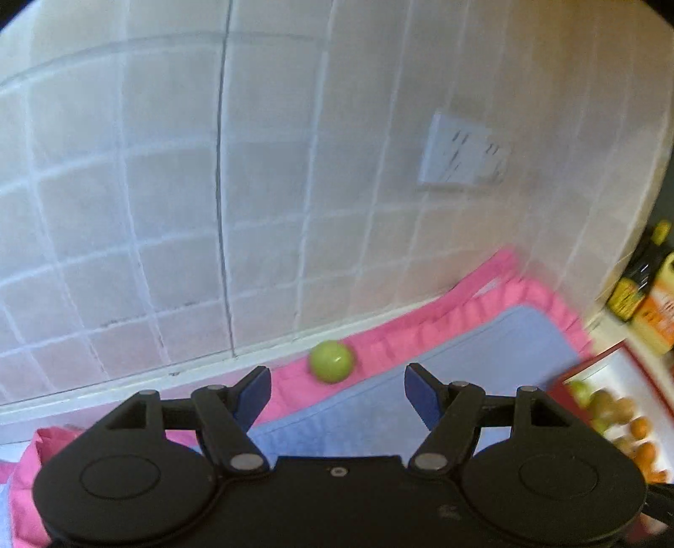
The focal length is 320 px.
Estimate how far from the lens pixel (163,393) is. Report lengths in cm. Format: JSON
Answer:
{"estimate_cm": 29.8}
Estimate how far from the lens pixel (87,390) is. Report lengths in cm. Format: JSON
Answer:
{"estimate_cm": 26.0}
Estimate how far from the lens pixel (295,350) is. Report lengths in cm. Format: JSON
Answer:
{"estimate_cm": 37.2}
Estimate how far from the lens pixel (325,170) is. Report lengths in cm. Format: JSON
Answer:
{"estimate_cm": 26.6}
